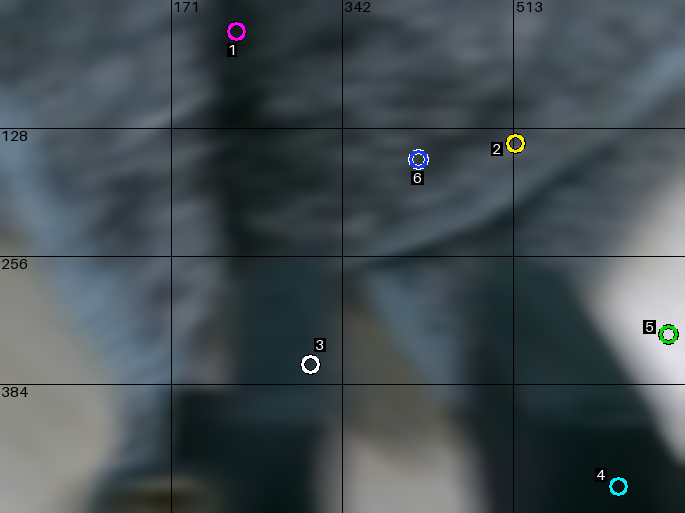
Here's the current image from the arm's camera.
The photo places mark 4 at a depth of eight centimetres.
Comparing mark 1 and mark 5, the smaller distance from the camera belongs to mark 1.
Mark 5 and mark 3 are ten centimetres apart.
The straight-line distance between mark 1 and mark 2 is four centimetres.
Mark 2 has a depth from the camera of sixteen centimetres.
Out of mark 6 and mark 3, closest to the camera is mark 3.
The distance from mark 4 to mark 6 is eight centimetres.
